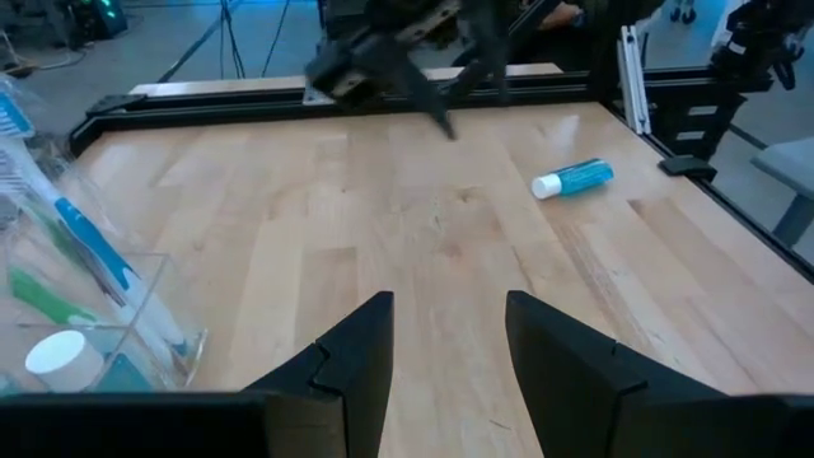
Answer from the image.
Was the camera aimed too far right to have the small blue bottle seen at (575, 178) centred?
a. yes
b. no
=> b.
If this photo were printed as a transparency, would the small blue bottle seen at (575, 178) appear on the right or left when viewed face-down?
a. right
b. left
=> b.
